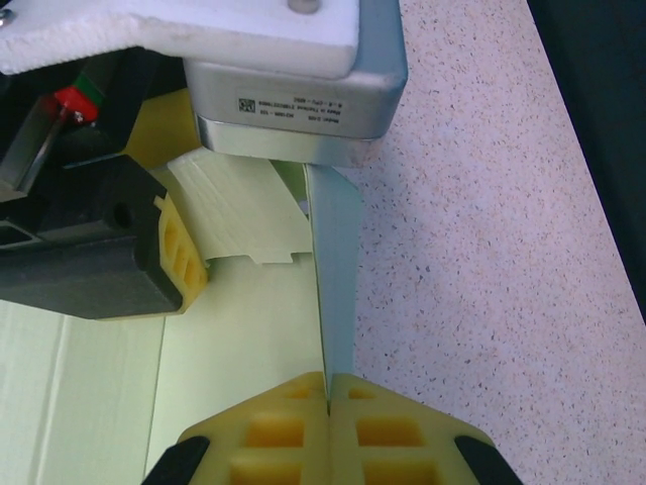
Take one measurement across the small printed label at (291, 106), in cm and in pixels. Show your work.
Real span ≈ 2.0 cm
Edges: (237, 99), (342, 114)
Apparent span = √((342 − 237)² + (114 − 99)²) = 106 px
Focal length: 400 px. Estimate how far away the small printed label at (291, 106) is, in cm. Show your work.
Distance = focal length × real span ÷ apparent span = 400 × 2.0 ÷ 106 = 7.5 cm
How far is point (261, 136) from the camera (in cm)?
8.1
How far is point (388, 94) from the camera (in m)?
0.072
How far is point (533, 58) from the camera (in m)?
0.380
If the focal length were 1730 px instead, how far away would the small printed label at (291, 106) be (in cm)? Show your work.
Distance = focal length × real span ÷ apparent span = 1730 × 2.0 ÷ 106 = 32.6 cm
